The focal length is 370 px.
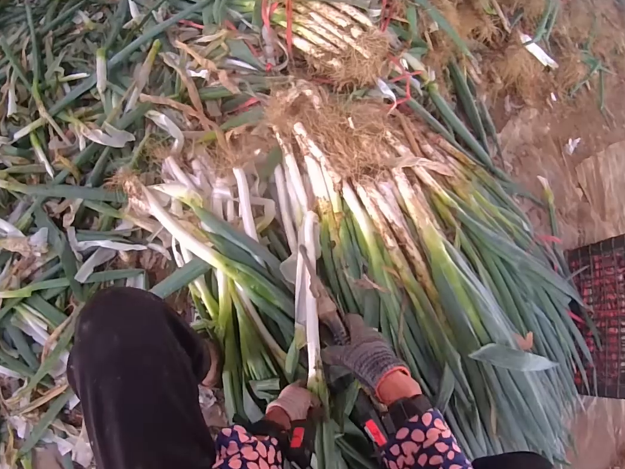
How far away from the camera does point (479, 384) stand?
24.05 inches

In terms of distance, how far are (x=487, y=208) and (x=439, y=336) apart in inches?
14.82

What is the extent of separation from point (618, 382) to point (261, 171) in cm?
112.3

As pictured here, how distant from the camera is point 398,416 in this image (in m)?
0.404

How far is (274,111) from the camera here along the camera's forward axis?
680mm

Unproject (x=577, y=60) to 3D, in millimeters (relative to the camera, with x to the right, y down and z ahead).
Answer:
(1035, -751, 1076)

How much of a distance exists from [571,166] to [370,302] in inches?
44.11

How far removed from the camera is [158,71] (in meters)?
0.746

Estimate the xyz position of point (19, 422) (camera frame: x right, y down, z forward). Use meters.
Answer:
(-0.656, 0.377, 0.534)

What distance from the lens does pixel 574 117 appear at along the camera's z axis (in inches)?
49.90

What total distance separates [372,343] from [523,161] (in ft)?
3.142

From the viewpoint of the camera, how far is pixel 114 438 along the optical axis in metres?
0.262

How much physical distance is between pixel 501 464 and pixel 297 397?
0.331m

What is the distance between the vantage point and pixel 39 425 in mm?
560

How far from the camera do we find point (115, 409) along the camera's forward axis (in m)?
0.268

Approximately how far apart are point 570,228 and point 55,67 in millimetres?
1626

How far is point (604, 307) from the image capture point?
0.998 metres

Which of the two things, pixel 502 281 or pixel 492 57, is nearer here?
pixel 502 281

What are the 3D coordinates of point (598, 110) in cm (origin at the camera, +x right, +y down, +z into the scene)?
(142.4, -69.7, 138.4)
